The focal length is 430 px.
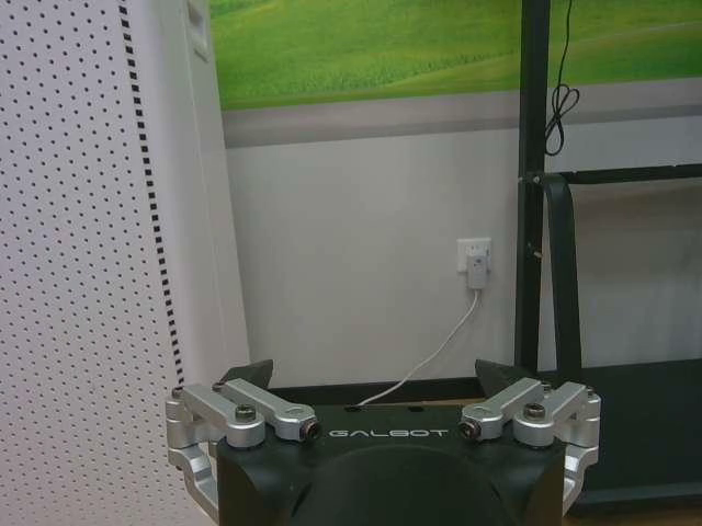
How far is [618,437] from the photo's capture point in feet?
2.684

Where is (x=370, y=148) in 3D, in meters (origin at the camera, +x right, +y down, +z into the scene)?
(0.039, -0.283, 1.012)

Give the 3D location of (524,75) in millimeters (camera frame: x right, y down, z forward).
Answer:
(342, -388, 858)

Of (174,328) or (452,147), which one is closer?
(174,328)

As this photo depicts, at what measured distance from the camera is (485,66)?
972 millimetres

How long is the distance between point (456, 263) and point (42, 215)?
2.760 feet

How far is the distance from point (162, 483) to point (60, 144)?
0.472m

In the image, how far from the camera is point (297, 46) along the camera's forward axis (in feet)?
3.155

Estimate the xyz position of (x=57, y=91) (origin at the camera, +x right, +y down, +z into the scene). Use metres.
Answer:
(-0.342, -0.206, 0.495)

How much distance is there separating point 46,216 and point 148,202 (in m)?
0.128

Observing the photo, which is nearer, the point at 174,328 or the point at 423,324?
the point at 174,328

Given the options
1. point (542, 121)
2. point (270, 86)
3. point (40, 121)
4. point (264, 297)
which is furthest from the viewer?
point (264, 297)

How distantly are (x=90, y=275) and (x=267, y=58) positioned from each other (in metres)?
0.658

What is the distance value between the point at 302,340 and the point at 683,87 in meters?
1.080

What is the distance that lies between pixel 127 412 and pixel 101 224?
0.257 m

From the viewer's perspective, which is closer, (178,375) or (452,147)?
(178,375)

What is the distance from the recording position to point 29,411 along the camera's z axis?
583mm

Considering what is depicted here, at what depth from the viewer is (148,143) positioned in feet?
1.694

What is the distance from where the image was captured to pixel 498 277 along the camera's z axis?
1080 millimetres

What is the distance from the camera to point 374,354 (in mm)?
1128

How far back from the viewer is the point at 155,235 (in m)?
0.535

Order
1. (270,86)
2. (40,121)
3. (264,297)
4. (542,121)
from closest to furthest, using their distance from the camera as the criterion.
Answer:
(40,121) < (542,121) < (270,86) < (264,297)

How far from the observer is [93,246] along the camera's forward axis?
0.533 metres
